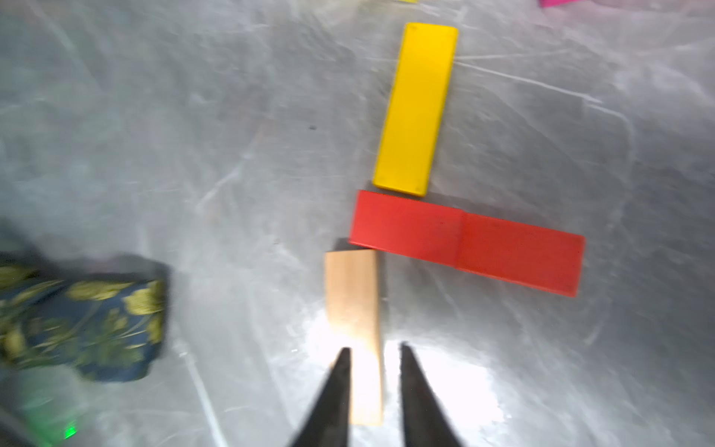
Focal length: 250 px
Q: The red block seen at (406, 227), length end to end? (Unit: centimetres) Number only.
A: 5.9
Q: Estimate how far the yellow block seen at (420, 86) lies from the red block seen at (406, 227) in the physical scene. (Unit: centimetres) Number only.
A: 7.5
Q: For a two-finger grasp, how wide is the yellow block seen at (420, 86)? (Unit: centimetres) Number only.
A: 2.9
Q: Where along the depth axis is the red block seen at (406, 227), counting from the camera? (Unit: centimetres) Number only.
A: 13.9
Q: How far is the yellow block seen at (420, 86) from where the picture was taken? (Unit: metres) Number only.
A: 0.142
